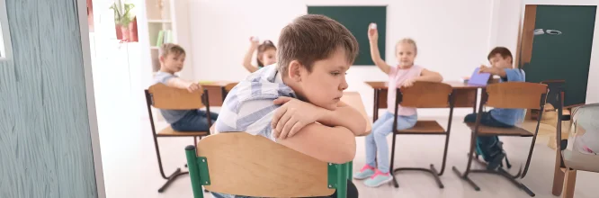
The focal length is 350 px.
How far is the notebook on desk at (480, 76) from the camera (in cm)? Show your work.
Opposite edges: (478, 67), (470, 84)
Actual span ≈ 10.9 cm
Apparent span = √((478 − 470)² + (84 − 67)²) = 19 px
Depth = focal length × actual span / apparent span = 350 × 10.9 / 19 = 200.8 cm
